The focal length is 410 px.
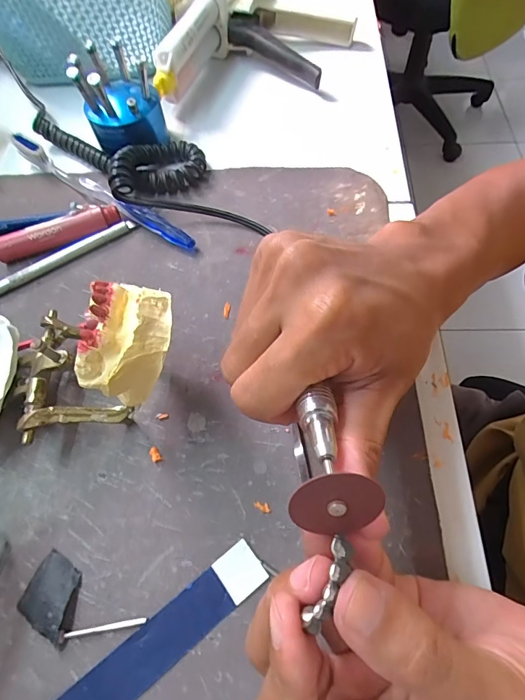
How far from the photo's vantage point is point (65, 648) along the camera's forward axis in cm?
18.1

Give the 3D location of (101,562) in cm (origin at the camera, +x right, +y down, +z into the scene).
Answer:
(-7.8, 10.3, 19.7)

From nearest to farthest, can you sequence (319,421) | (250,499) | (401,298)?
(319,421) < (401,298) < (250,499)

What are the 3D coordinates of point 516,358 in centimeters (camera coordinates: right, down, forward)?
(70.1, 2.3, 112.1)

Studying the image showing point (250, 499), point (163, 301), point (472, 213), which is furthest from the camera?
point (472, 213)

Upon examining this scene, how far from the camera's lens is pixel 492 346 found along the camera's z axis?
3.709 feet

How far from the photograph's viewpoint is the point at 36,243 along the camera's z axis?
284 millimetres

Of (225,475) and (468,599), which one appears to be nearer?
(468,599)

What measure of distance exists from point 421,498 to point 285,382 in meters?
0.114

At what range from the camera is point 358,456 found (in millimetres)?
131

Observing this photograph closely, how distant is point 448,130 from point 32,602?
1722 mm

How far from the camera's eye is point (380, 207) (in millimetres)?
298

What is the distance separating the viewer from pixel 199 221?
0.300 m

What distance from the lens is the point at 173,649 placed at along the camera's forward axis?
0.588 ft

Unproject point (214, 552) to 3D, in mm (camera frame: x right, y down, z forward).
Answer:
(-23, 98, 197)

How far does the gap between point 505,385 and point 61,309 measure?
25.05 inches

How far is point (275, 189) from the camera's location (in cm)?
31.2

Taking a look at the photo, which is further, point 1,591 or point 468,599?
point 1,591

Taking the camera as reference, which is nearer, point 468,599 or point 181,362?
point 468,599

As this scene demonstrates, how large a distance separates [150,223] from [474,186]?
0.725 ft

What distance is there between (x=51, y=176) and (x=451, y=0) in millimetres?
1261

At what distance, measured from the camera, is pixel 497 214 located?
25.5cm

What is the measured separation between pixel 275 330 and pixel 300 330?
1.7 centimetres
